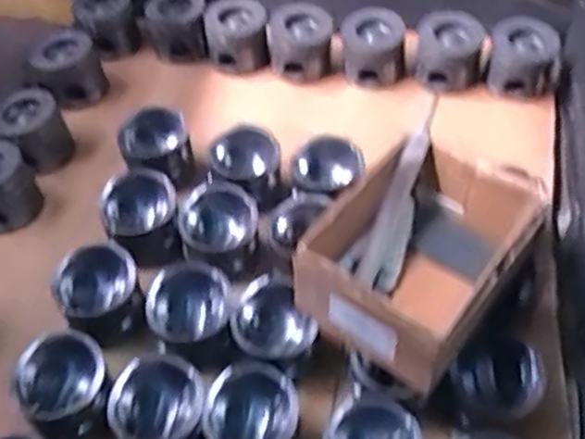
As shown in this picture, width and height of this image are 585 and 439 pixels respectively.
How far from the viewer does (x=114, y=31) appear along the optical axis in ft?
3.33

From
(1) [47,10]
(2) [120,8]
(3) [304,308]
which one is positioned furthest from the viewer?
(1) [47,10]

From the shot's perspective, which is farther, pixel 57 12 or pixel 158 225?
pixel 57 12

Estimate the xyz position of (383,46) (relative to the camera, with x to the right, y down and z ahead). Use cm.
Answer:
(12.5, -23.7, 97.6)

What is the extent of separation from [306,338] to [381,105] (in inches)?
16.55

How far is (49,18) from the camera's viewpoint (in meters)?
1.45

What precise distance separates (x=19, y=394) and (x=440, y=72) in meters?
0.64

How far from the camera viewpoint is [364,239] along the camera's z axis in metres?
0.69

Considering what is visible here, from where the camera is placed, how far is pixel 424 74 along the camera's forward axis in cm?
95.7

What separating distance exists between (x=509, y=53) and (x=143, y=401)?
2.037 ft

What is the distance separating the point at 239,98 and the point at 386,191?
367 millimetres

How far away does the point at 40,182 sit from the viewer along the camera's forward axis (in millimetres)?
883

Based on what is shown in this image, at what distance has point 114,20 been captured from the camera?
1014 millimetres

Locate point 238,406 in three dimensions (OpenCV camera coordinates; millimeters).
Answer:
(-50, 171, 649)

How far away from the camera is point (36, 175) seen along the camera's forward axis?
2.929 ft

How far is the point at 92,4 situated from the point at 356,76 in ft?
1.25

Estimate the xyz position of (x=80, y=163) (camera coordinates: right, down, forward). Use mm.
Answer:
(-272, -72, 905)

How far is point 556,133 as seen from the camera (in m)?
0.93

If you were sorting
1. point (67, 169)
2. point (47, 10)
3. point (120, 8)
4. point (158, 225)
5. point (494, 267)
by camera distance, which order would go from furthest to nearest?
point (47, 10) → point (120, 8) → point (67, 169) → point (158, 225) → point (494, 267)

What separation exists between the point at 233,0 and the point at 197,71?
0.364 feet

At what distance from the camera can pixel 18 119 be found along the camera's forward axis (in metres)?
0.88

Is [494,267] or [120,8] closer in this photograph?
[494,267]

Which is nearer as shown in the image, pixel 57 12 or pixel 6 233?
pixel 6 233
